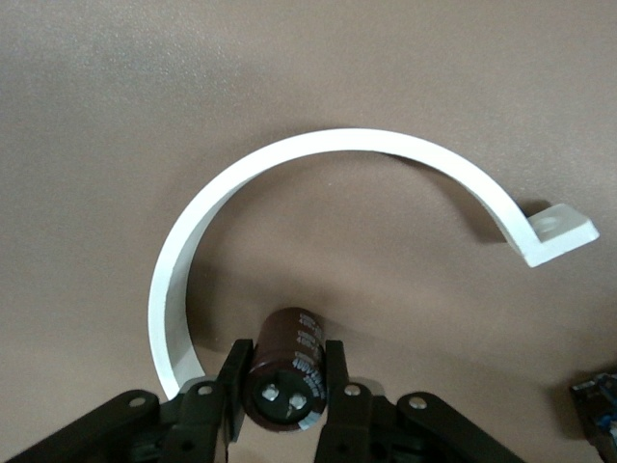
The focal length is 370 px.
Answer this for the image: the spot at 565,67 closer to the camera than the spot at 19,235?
Yes
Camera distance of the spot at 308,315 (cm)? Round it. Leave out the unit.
16
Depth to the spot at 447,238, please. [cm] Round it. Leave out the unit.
16
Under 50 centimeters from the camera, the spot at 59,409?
Yes
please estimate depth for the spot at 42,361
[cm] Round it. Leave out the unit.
18
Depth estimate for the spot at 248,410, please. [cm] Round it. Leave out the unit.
13
